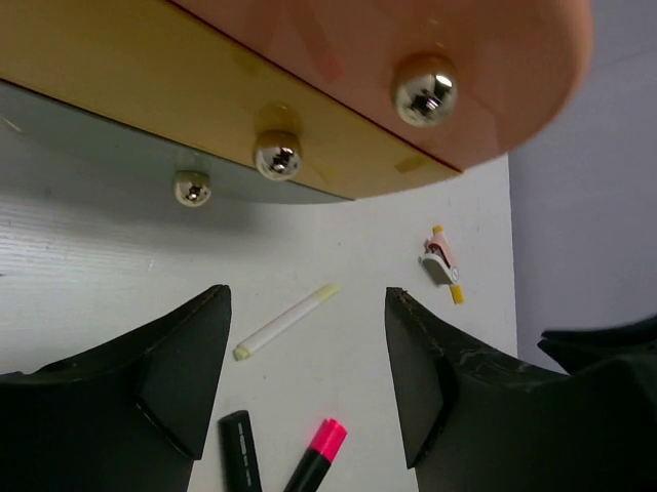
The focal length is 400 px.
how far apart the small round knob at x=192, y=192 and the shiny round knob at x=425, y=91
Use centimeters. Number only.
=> 14.9
